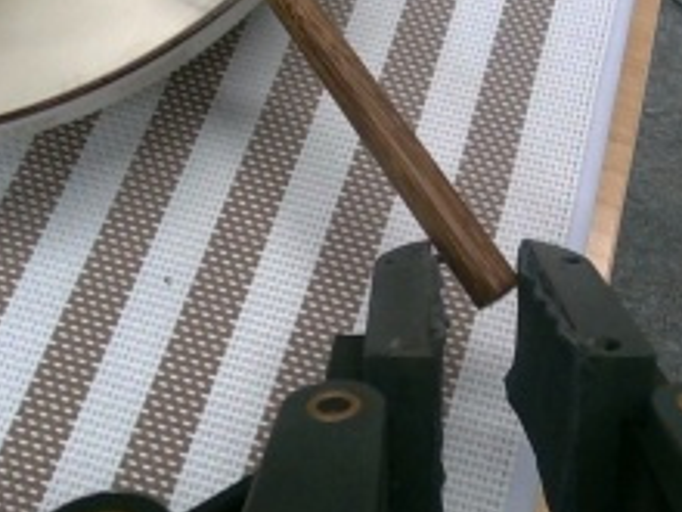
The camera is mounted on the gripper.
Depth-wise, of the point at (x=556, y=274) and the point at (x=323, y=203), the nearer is the point at (x=556, y=274).
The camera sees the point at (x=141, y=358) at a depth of 13.7 cm.
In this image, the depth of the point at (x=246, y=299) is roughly 13.9 cm.
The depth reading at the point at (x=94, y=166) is 15.1 cm.
